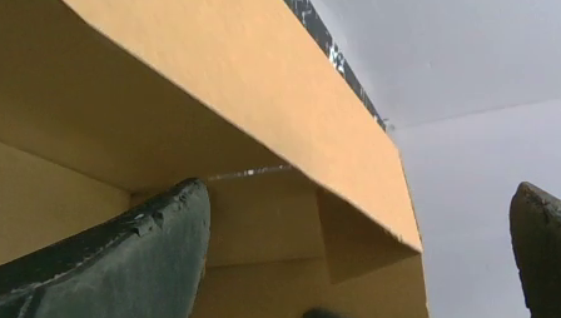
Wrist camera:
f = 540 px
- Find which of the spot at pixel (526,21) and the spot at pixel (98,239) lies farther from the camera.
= spot at pixel (526,21)
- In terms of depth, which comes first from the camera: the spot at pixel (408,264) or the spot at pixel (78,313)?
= spot at pixel (78,313)
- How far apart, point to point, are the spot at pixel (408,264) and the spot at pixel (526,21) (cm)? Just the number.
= 58.4
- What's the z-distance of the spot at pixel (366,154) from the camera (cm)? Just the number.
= 25.7
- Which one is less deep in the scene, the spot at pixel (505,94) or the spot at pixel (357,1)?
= spot at pixel (357,1)
